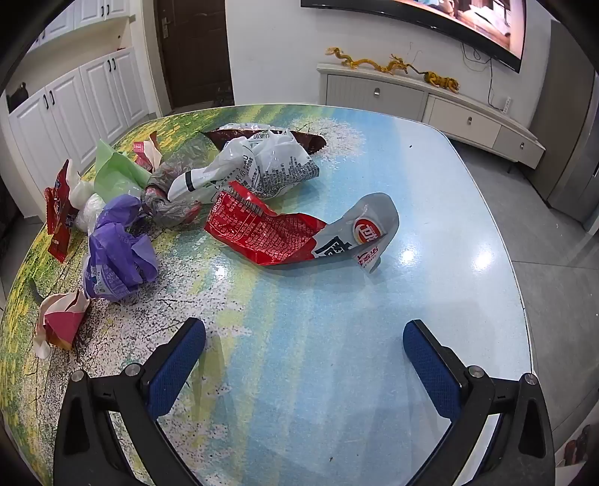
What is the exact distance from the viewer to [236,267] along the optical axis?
0.14m

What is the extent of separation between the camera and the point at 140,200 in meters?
0.14

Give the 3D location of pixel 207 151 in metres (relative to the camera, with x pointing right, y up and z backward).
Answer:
(-0.083, 0.089, -0.173)

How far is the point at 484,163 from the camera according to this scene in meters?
1.18

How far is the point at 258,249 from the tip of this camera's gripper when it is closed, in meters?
0.05

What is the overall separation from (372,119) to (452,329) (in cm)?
29.8

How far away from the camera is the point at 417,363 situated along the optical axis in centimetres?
9.1

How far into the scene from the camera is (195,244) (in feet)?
0.49

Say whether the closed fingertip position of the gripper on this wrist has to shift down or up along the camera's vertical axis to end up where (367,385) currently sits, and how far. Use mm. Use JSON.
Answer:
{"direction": "down", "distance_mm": 28}

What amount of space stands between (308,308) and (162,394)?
8.6cm

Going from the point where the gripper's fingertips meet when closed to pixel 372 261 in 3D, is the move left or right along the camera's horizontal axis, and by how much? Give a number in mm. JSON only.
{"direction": "right", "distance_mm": 39}

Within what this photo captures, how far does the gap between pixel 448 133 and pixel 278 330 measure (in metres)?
1.58

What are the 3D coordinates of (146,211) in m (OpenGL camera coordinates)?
(-0.124, 0.035, -0.149)

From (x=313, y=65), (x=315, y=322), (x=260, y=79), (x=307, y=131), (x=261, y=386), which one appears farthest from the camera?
(x=260, y=79)

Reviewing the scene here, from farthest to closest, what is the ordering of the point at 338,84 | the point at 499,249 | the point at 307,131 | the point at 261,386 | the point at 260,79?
the point at 260,79
the point at 338,84
the point at 307,131
the point at 499,249
the point at 261,386

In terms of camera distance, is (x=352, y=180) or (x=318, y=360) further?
(x=352, y=180)

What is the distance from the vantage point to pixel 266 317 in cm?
12.1

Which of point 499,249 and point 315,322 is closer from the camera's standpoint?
point 315,322

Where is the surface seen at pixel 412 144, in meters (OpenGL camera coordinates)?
(0.136, 0.137, -0.242)

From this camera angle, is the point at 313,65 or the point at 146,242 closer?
the point at 146,242

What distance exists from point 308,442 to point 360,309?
0.251 ft

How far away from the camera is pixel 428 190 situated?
0.19 metres

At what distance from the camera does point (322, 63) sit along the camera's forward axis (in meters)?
1.07

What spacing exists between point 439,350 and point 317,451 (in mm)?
72

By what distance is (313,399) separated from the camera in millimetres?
95

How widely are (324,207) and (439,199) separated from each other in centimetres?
11.0

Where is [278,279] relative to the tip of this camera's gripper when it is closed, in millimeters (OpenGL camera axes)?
(-16, 22, -5)
